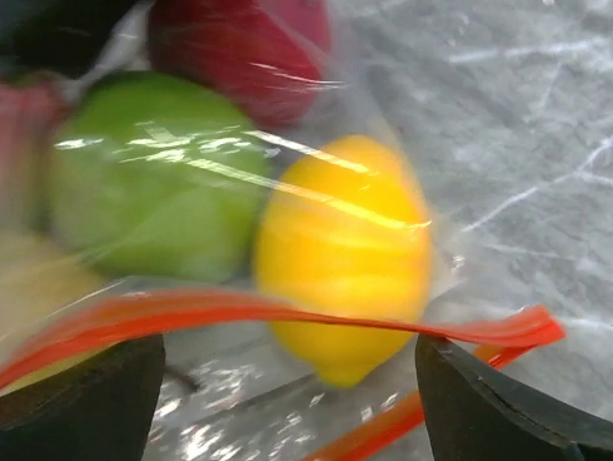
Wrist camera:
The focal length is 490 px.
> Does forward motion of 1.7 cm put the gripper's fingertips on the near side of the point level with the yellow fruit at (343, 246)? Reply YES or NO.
YES.
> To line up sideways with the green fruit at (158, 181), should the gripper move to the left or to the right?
Left.
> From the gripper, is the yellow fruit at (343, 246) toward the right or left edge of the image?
Right.
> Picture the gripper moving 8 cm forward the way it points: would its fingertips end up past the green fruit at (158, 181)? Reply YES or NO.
YES.
